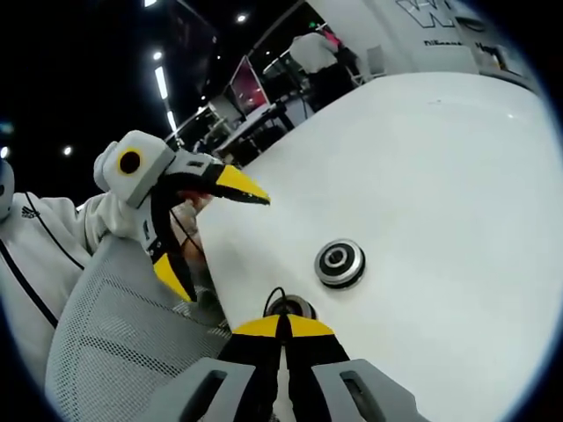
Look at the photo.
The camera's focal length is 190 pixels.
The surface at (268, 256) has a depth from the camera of 22.5cm.
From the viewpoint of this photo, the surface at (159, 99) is 264.6cm away.
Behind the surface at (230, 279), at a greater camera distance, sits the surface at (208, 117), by 339.1cm.
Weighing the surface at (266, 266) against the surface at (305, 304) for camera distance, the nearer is the surface at (305, 304).
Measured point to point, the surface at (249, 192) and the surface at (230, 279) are 14.4cm apart.
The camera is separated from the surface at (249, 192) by 13.9cm.
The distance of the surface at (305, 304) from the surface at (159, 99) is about 456.8cm.
